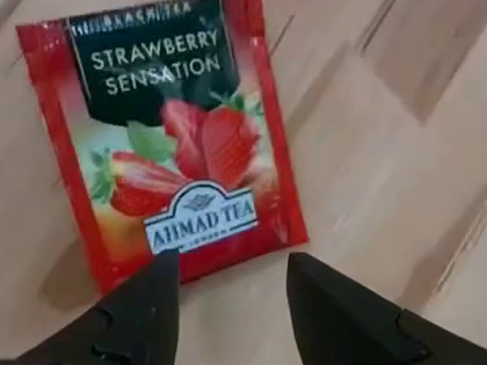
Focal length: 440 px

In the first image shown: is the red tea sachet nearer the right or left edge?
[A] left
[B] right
[A] left
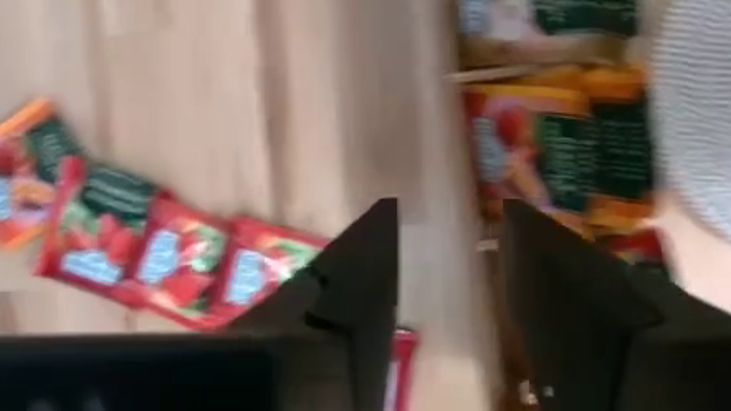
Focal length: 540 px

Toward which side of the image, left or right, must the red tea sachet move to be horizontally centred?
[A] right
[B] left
[A] right
